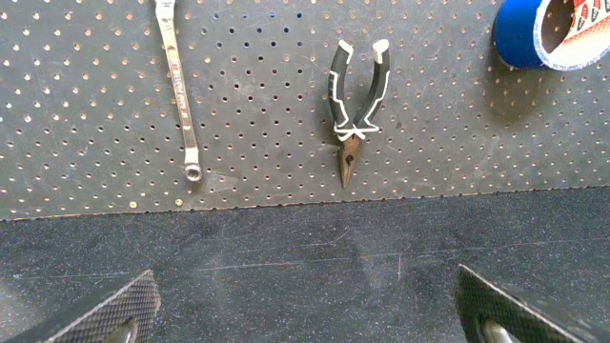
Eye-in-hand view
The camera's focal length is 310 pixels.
How far is the wrench near [178, 87] beyond where the jaws currently end, along the gripper axis?

22.4cm

Starting from the current fingertip position, how should the arm move in the gripper frame to reach the blue tape roll near [548, 33]?

23.8cm to the right, 6.1cm up, 29.1cm forward

Robot self-check: advance 9cm in gripper direction; still short of the pegboard near [96, 114]? True or false?

True

In which lateral direction, left or right, does the pegboard near [96, 114] sit relative to the gripper?

Left

If I want the jaws centered on the wrench near [178, 87] vertically in the wrist view, how far up or down do I go?

1.5cm up

